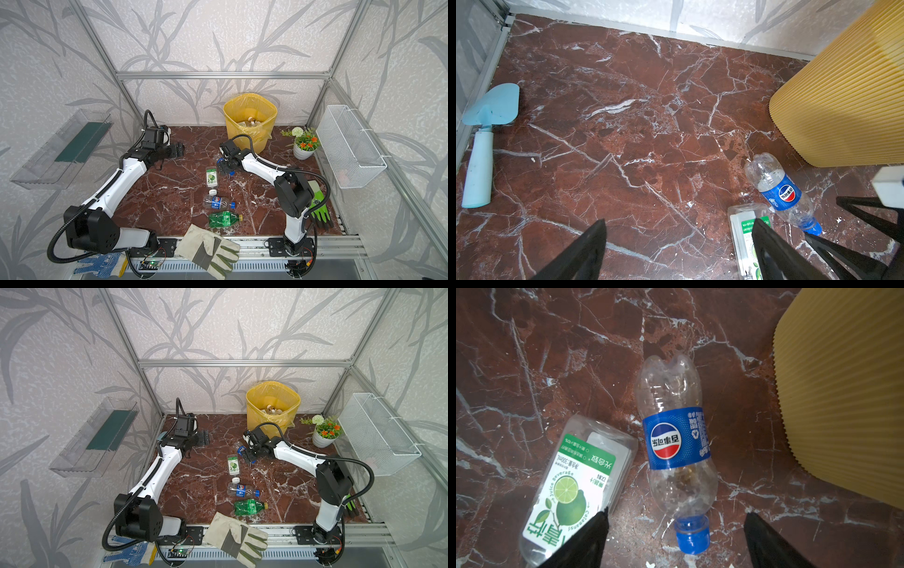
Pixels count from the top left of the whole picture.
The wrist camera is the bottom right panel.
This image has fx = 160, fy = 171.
How far left or right of the fingertips is the lime-label bottle at pixel [577, 477] in cm?
Left 8.5 cm.
How much farther forward along the approach axis is the lime-label bottle at pixel [577, 477] than the fingertips in cm?
4.8 cm.
